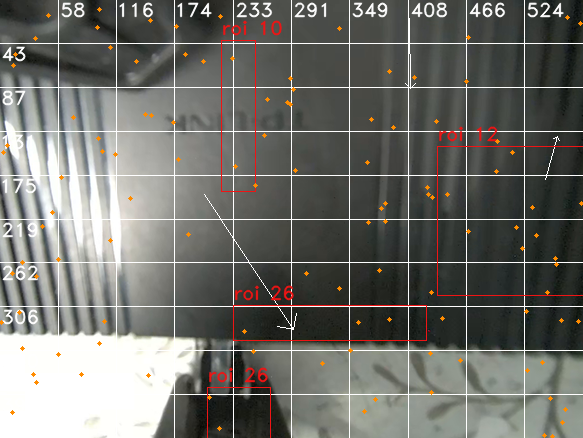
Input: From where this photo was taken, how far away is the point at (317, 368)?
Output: Its depth is about 9.8 cm.
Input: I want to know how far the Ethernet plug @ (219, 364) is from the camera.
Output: It's about 8.3 cm away.
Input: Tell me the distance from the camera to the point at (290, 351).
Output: The camera is 9.7 cm from the point at (290, 351).
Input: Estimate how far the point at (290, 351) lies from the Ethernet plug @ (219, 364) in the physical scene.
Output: Somewhere around 2.0 cm.
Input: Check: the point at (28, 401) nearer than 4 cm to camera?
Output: no
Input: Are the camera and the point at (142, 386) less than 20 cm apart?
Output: yes
